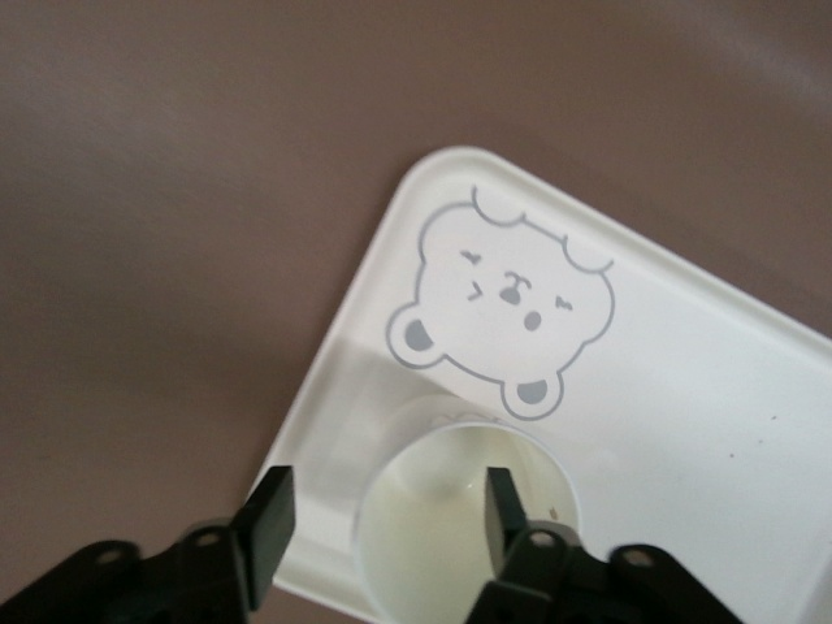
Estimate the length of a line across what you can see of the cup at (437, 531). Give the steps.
Actual span ≈ 8.2 cm
Opposite edges: (365, 592), (538, 448)
Span in the image = √((538 - 365)² + (592 - 448)²) = 225 px
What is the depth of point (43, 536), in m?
0.23
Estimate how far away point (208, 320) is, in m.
0.23
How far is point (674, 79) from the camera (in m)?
0.25
